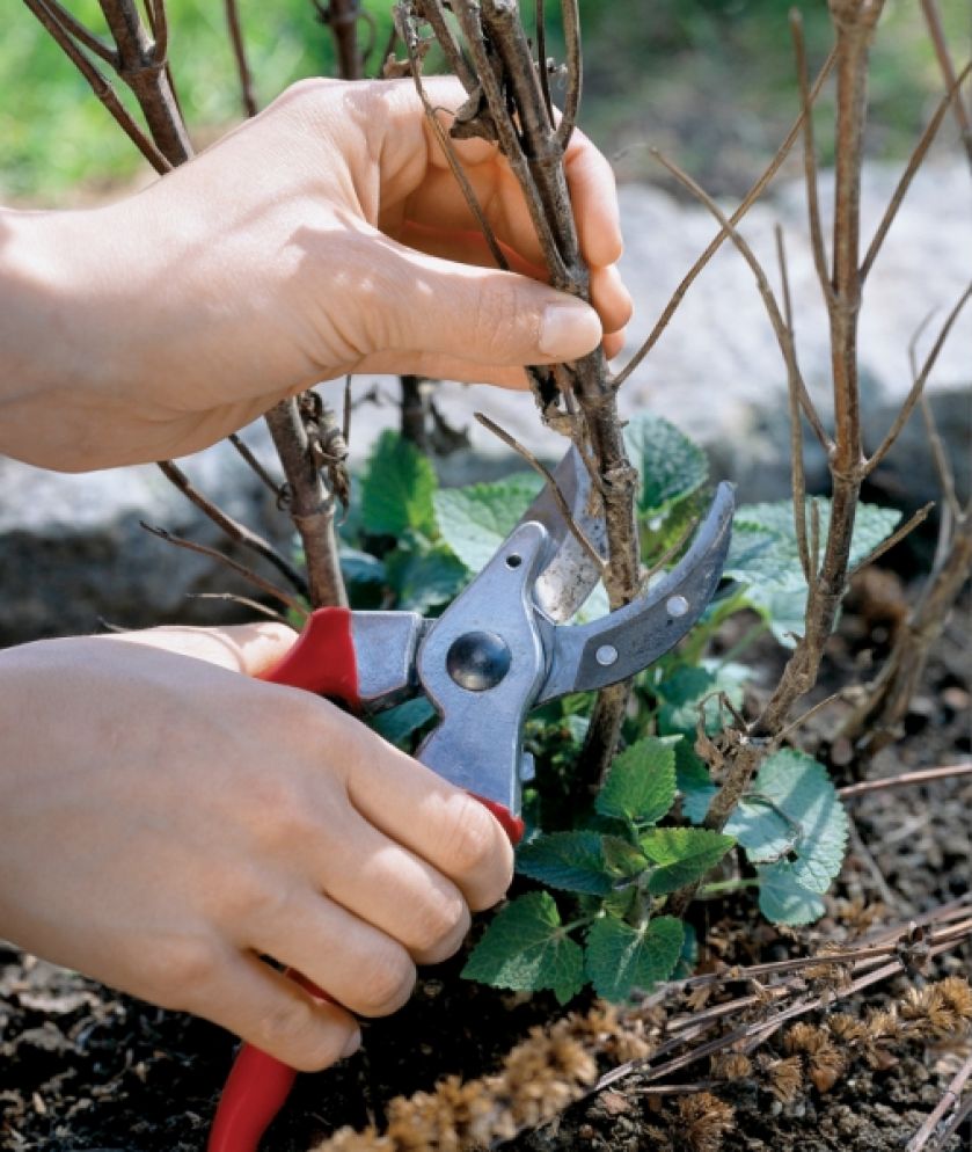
How far away from the viewer does the curved cutting blade at (x=644, y=615) sit in meters?
0.507 metres
Distance of the spot at pixel (x=657, y=475) from camera < 0.8 metres?
yep
Report the depth value at the spot at pixel (x=207, y=753). I need it in meters.
0.480 metres
What's the depth to the spot at pixel (x=75, y=778) in meters?
0.479 metres
